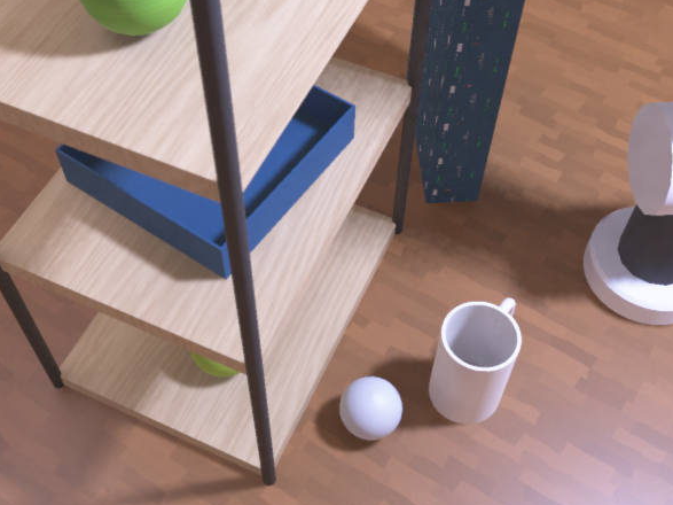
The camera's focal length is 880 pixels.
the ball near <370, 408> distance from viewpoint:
0.779 m.
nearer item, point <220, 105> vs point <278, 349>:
Point <220, 105>.
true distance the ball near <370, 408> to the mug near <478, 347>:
0.128 m.
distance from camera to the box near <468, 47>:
0.790 m.
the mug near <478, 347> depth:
0.837 m.
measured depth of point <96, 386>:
0.826 m.
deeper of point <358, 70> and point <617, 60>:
Point <617, 60>.
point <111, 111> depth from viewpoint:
0.478 m.
